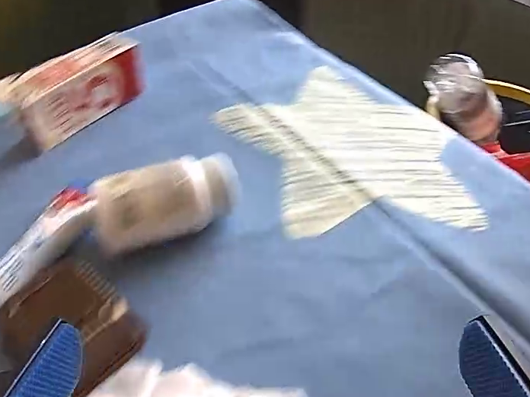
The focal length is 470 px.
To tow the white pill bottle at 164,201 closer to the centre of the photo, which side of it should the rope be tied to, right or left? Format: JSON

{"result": "right"}

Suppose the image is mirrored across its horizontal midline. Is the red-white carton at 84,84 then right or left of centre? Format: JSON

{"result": "left"}

